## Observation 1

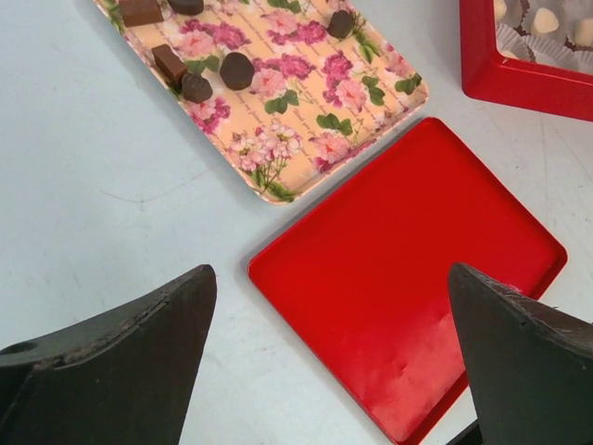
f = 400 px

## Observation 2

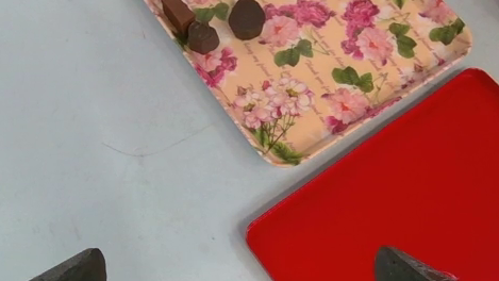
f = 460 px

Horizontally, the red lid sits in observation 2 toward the right.
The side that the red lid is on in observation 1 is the right.
